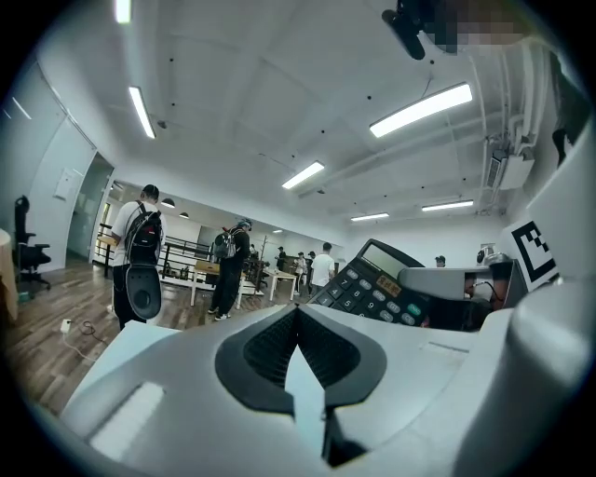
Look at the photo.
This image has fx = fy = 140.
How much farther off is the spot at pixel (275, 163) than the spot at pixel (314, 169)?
1.13m.
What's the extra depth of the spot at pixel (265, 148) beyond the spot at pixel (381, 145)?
0.78m.
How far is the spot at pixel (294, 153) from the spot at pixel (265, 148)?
0.68m.
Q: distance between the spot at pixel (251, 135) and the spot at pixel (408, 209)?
4.60m.
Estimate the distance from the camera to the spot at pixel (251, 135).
2.54m.
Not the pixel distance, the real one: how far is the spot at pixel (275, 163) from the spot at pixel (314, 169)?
1.57m.
